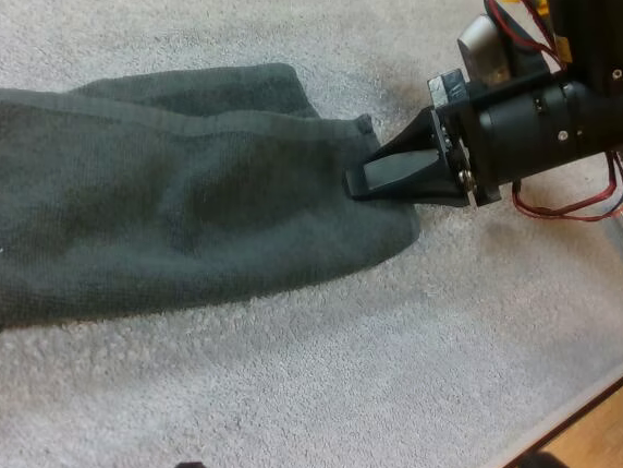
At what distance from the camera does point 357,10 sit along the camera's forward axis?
0.479 metres

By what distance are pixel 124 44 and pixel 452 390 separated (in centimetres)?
26.1

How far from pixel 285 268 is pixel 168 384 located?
0.289 ft

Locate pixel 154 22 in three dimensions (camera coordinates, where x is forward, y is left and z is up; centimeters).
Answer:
(37.8, 8.7, 11.8)

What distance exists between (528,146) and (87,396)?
0.762ft

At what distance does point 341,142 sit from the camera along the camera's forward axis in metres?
0.400

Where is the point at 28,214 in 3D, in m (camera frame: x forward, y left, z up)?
(0.300, 0.124, 0.009)

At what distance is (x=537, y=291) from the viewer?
17.33 inches

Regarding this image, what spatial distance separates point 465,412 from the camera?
0.371 m

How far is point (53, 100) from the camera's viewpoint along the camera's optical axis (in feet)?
1.065

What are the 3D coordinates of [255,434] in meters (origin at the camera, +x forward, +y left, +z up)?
(0.308, 0.026, -0.093)

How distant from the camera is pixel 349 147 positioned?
0.403m

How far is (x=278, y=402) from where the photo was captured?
32.0 cm

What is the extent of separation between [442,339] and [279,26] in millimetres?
221

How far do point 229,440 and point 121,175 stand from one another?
0.137m

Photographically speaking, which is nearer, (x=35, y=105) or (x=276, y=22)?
(x=35, y=105)

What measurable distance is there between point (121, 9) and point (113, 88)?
0.183 feet

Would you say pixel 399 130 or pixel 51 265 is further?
pixel 399 130

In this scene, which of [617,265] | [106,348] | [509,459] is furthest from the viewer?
[617,265]

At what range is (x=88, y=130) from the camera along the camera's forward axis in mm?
331

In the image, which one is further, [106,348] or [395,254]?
[395,254]

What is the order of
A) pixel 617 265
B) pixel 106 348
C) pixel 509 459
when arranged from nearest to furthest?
pixel 106 348 → pixel 509 459 → pixel 617 265

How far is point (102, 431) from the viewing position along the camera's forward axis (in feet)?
0.913
